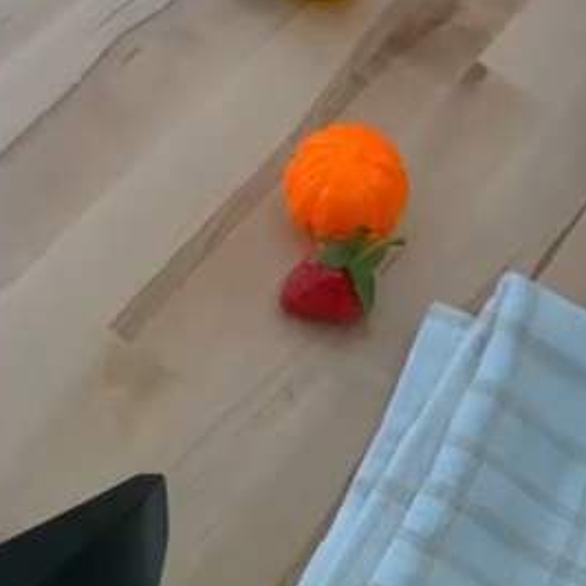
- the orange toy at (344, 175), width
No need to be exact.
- 5cm
